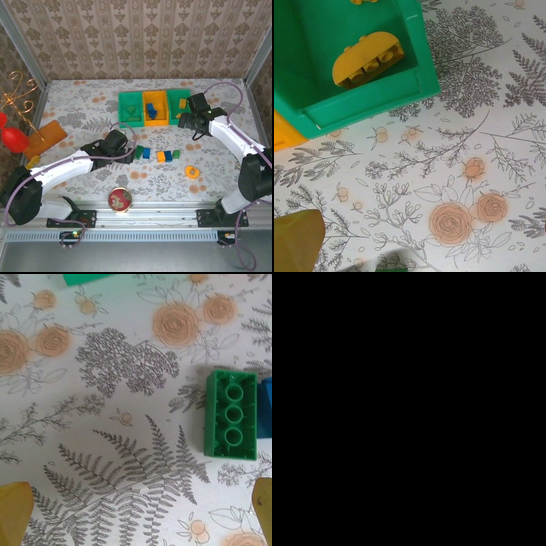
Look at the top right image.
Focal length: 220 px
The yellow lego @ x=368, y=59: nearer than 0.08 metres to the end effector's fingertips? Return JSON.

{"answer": false}

